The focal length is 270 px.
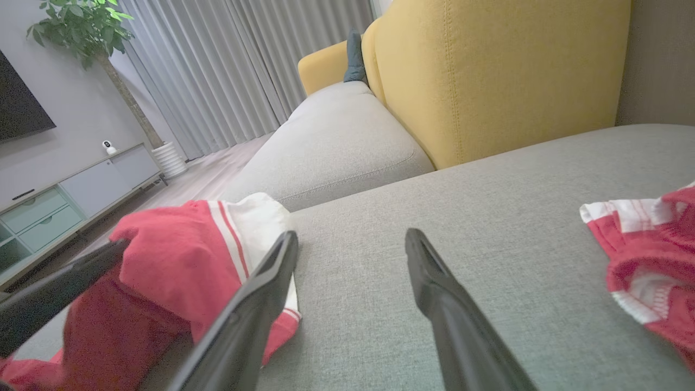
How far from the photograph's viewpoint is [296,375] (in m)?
0.18

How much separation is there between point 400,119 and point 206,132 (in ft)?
11.68

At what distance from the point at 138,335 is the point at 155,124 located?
406.8 centimetres

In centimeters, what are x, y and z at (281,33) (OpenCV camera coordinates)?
(-77.9, -216.6, 310.4)

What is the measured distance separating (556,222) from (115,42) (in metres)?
3.79

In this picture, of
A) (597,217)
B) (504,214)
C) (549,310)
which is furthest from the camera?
(504,214)

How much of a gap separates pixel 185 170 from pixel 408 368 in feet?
12.31

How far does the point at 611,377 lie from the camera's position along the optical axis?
12.5cm

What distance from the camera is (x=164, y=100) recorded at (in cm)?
346.1

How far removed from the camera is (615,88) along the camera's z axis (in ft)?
1.35

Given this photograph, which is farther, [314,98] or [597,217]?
[314,98]

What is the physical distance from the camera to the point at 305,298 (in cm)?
23.1

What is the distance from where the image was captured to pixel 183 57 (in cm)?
321.0

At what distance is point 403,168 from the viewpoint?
1.843ft

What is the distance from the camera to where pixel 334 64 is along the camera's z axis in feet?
7.93

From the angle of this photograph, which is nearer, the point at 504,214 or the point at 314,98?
the point at 504,214

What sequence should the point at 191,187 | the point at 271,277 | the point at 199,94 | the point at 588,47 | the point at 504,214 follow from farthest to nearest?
the point at 199,94, the point at 191,187, the point at 588,47, the point at 504,214, the point at 271,277

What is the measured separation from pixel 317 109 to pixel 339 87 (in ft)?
2.82

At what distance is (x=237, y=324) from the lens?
0.07 m

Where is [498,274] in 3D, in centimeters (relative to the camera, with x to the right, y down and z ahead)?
(10.9, 4.1, 19.1)

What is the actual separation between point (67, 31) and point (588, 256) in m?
3.86

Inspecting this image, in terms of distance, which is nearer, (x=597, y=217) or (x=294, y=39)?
(x=597, y=217)

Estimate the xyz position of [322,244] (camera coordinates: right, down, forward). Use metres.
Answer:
(-0.028, 0.029, 0.293)
